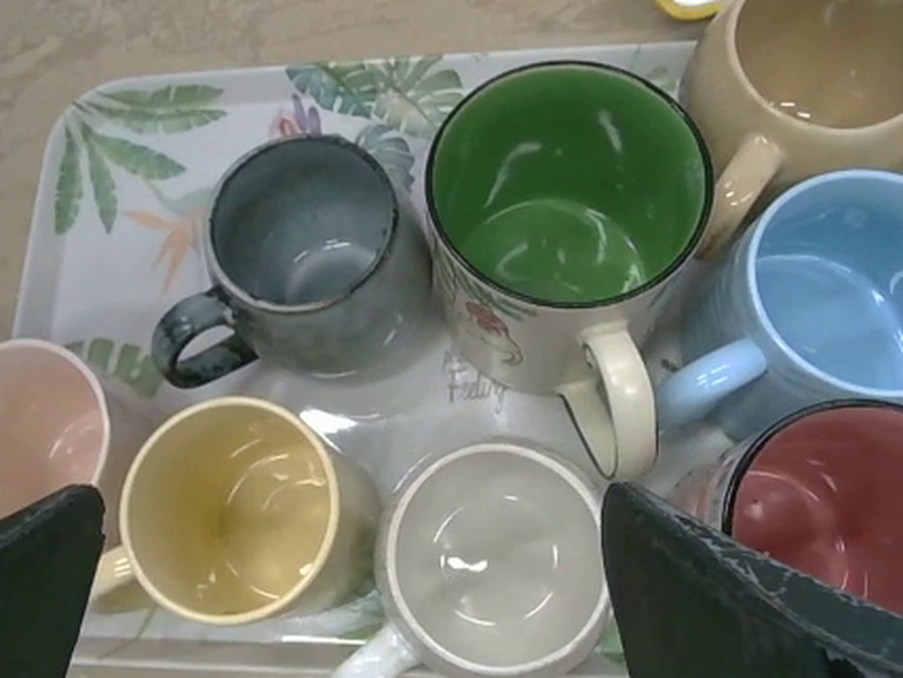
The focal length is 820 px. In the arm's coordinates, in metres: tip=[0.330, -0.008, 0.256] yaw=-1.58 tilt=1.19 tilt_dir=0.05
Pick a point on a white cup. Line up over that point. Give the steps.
White cup: at (490, 558)
Spot straight below the gripper: (445, 597)
Error right in the image ≈ 0.021 m
Error up in the image ≈ 0.016 m
Image right, in the arm's axes = (cos(yaw), sin(yaw)) = (cos(-1.58), sin(-1.58)) = (-0.009, -1.000)
Image up, in the arm's axes = (-sin(yaw), cos(yaw)) = (1.000, -0.009)
Move = error right * image right + error up * image up = 0.021 * (-0.009, -1.000) + 0.016 * (1.000, -0.009) = (0.016, -0.021) m
Target = tip + move = (0.330, -0.008) + (0.016, -0.021) = (0.346, -0.029) m
Length of the move = sqrt(0.016^2 + (-0.021)^2) = 0.026 m
Lined up before moving (within 0.02 m)? 0.026 >= 0.02, so no
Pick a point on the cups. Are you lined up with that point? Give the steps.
Cups: at (564, 189)
Spot straight below the gripper: (445, 597)
Error right in the image ≈ 0.061 m
Error up in the image ≈ 0.177 m
Image right, in the arm's axes = (cos(yaw), sin(yaw)) = (cos(-1.58), sin(-1.58)) = (-0.009, -1.000)
Image up, in the arm's axes = (-sin(yaw), cos(yaw)) = (1.000, -0.009)
Move = error right * image right + error up * image up = 0.061 * (-0.009, -1.000) + 0.177 * (1.000, -0.009) = (0.176, -0.063) m
Target = tip + move = (0.330, -0.008) + (0.176, -0.063) = (0.506, -0.071) m
Length of the move = sqrt(0.176^2 + (-0.063)^2) = 0.187 m
Lined up (within 0.02 m)? 0.187 >= 0.02, so no
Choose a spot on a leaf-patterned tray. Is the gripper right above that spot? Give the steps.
Leaf-patterned tray: at (131, 146)
Spot straight below the gripper: (445, 597)
Error right in the image ≈ -0.170 m
Error up in the image ≈ 0.244 m
Image right, in the arm's axes = (cos(yaw), sin(yaw)) = (cos(-1.58), sin(-1.58)) = (-0.009, -1.000)
Image up, in the arm's axes = (-sin(yaw), cos(yaw)) = (1.000, -0.009)
Move = error right * image right + error up * image up = -0.170 * (-0.009, -1.000) + 0.244 * (1.000, -0.009) = (0.246, 0.168) m
Target = tip + move = (0.330, -0.008) + (0.246, 0.168) = (0.576, 0.160) m
Length of the move = sqrt(0.246^2 + 0.168^2) = 0.298 m
Lined up (within 0.02 m)? 0.298 >= 0.02, so no
